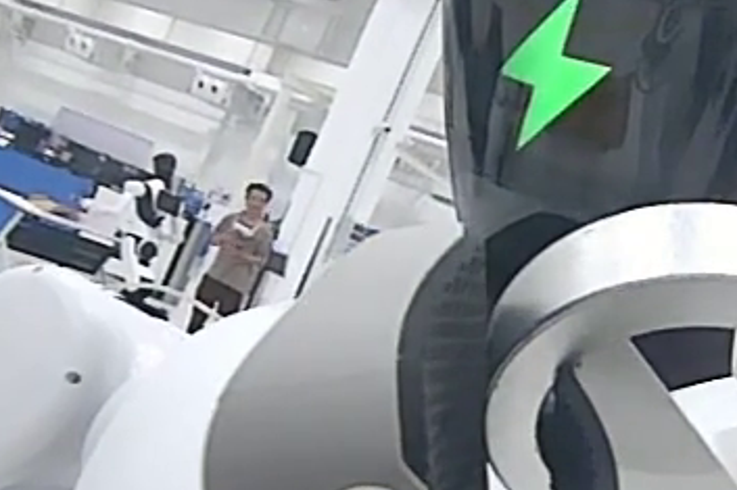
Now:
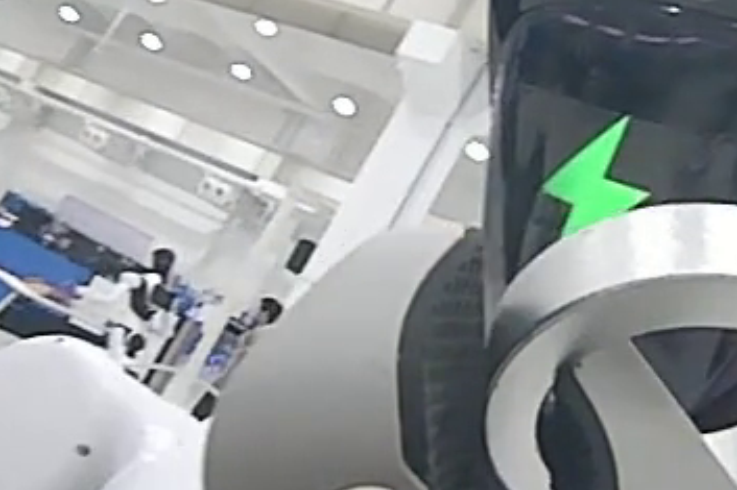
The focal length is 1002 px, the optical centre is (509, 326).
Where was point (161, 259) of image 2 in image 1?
[163, 164]
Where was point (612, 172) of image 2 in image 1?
[571, 47]
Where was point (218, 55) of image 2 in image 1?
out of view
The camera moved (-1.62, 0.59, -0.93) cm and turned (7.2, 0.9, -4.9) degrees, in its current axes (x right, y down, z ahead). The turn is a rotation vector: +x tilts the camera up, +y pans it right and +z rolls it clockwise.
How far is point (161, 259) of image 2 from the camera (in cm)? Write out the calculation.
Match in image 1: (163, 164)
Lens distortion: small
Without the rotation = (163, 164) rotated by (-7.2, -0.9, 4.9) degrees = (160, 261)
Shift in y = 261 - 259 = 2 px, too small to triangulate
Depth ≈ 672.4 cm
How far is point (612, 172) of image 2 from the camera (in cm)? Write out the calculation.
Match in image 1: (571, 47)
Lens distortion: small
Without the rotation = (571, 47) rotated by (-7.2, -0.9, 4.9) degrees = (571, 184)
Shift in x = 571 - 612 = -41 px
Pixels from centre = 571 - 509 = 62 px
Depth = (focal length · move right - pixels from centre · move ahead) / shift = (1002 · (-1.62) - 62 · (-0.93)) / (-41) = (-1623.24 - (-57.66)) / (-41) = -1565.58 / (-41) = 38.2 cm
